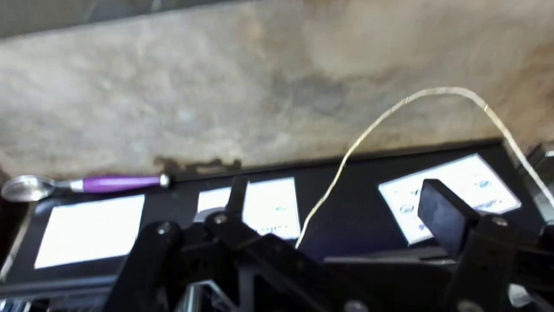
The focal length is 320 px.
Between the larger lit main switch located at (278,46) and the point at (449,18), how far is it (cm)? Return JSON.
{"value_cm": null}
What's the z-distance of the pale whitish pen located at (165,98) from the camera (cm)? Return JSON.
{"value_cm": null}
